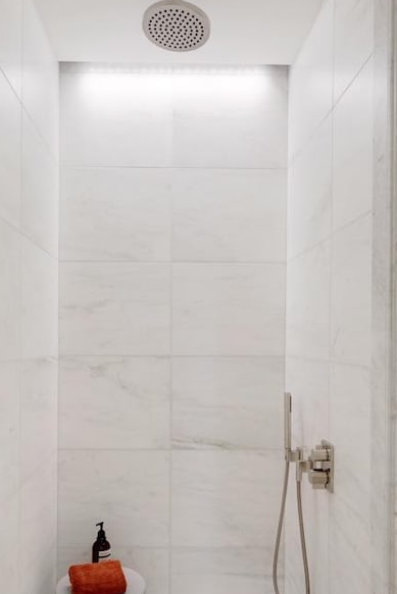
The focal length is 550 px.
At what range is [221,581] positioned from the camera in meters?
2.06

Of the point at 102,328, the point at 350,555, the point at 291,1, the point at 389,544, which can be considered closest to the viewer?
the point at 389,544

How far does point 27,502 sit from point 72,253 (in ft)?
3.16

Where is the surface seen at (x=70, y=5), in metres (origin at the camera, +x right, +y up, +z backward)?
(-0.40, 0.90, -1.78)

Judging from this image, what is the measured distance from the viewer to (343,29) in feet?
5.13

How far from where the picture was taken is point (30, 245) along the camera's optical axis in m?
1.67

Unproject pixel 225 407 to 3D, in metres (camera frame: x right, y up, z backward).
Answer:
(0.10, -0.43, -2.13)

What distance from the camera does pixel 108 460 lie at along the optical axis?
6.80ft

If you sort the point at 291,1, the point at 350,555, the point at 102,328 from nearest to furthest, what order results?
the point at 350,555, the point at 291,1, the point at 102,328

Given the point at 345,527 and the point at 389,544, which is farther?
the point at 345,527

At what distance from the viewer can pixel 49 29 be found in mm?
1913

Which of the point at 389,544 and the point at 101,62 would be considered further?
the point at 101,62

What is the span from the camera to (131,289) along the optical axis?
2.14 meters

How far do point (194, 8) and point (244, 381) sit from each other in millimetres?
1265

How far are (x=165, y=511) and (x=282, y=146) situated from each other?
1503 millimetres

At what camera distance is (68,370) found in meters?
2.10

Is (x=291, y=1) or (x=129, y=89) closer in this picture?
(x=291, y=1)

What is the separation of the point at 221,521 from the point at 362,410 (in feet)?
3.39

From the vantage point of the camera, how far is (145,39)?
1.99 meters

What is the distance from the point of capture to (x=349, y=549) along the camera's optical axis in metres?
1.34

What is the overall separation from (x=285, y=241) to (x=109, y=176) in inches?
28.8

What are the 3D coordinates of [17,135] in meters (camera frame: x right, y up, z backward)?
(-0.50, 0.44, -1.53)

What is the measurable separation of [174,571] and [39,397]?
2.96 feet
